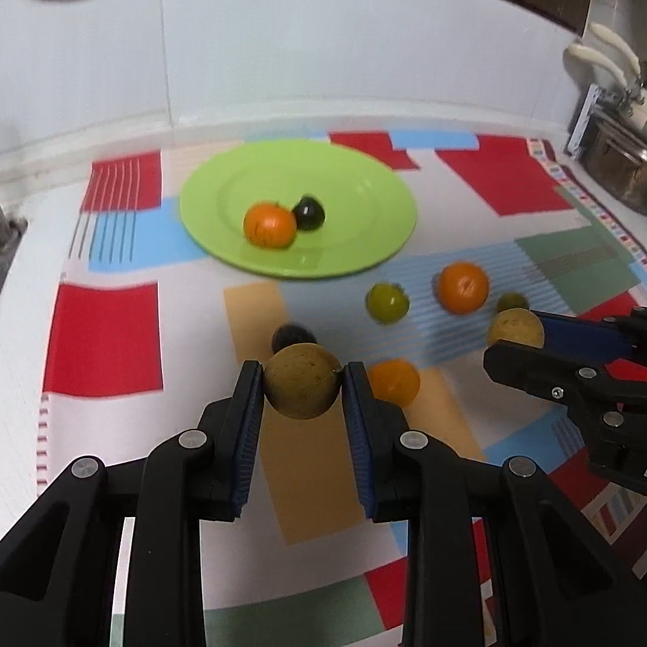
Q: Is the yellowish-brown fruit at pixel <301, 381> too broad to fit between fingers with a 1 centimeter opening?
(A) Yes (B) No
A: A
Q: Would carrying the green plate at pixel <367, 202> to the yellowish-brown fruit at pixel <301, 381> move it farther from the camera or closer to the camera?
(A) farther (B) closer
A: B
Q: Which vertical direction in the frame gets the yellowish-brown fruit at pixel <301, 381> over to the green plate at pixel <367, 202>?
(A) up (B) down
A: A
